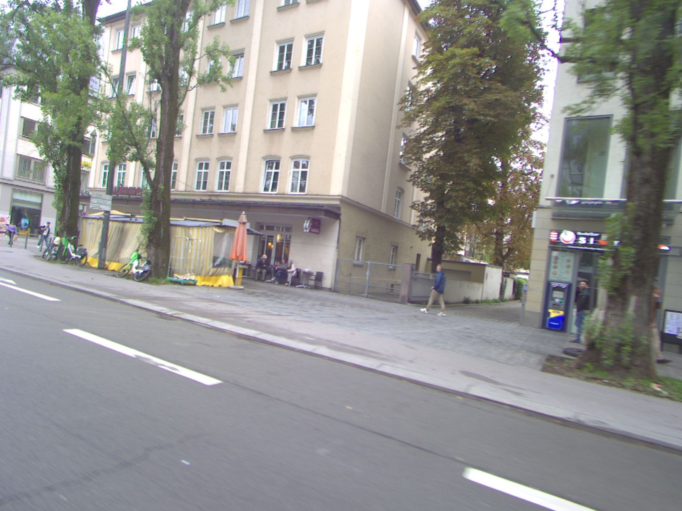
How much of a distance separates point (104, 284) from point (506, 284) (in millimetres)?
31356

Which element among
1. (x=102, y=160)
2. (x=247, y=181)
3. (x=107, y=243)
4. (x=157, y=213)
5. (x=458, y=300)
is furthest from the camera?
(x=102, y=160)

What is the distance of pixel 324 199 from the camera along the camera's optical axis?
19.8m

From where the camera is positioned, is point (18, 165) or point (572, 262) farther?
point (18, 165)

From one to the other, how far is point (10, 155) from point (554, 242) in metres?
44.2

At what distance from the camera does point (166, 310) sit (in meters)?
9.61

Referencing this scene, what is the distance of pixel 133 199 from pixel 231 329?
19.6 m

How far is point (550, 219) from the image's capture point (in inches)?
601

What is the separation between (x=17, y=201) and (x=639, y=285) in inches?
1875

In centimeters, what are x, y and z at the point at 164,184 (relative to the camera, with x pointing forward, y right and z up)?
(1498, -640, 248)

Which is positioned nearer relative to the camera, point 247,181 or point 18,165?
point 247,181

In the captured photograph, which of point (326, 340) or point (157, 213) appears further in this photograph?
point (157, 213)

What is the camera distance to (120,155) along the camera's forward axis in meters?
15.6

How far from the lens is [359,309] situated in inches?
545

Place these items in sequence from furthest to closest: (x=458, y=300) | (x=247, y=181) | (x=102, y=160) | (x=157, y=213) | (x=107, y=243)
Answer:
(x=102, y=160) > (x=458, y=300) > (x=247, y=181) > (x=107, y=243) > (x=157, y=213)

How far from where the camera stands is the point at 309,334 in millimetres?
8608

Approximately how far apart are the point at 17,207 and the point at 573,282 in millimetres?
50367

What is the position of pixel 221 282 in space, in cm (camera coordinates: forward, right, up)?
(1617, -469, -99)

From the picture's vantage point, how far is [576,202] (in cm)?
1492

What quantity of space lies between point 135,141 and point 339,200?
8801 mm

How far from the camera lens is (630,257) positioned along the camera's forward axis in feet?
27.0

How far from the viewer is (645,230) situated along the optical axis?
27.0 feet

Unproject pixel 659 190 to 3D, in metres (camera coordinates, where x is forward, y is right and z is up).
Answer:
(8.20, 5.94, 1.17)
